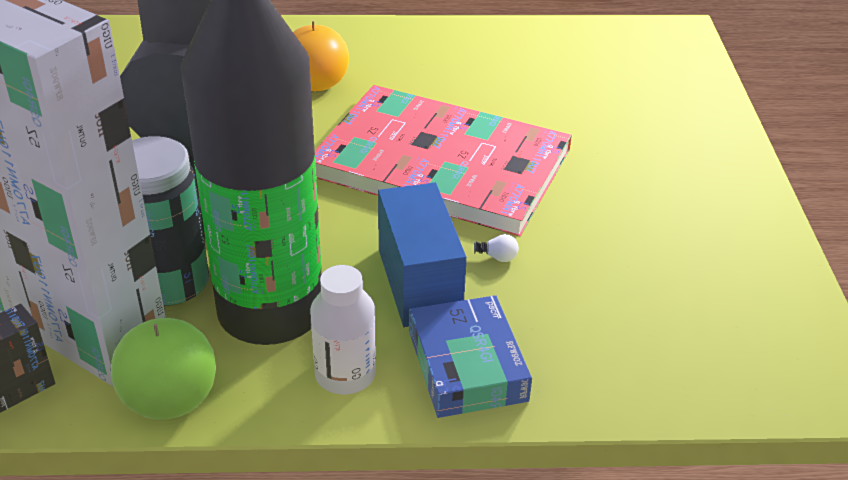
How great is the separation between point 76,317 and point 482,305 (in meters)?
0.309

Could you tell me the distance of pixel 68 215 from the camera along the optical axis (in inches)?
28.06

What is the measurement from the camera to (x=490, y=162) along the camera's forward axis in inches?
40.11

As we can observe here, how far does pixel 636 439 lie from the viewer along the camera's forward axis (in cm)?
79.1

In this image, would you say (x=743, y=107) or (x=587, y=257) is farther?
(x=743, y=107)

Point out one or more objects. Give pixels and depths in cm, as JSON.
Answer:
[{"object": "book", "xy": [446, 151], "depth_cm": 103.1}, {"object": "block", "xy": [419, 248], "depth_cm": 84.7}]

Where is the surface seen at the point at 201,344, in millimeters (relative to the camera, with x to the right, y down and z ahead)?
(-161, 76, 777)

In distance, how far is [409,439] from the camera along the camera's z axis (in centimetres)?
78.7

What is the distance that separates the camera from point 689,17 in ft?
4.208

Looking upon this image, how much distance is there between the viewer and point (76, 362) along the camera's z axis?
83.5cm

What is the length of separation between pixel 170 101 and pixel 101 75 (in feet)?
0.628

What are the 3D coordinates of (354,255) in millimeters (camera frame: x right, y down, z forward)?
(-61, 14, 942)

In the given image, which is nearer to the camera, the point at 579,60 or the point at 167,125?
the point at 167,125

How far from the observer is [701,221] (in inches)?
38.86

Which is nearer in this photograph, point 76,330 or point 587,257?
point 76,330

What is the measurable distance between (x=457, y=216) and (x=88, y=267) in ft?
1.181

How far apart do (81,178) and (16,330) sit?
143 millimetres

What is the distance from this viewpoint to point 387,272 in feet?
3.003
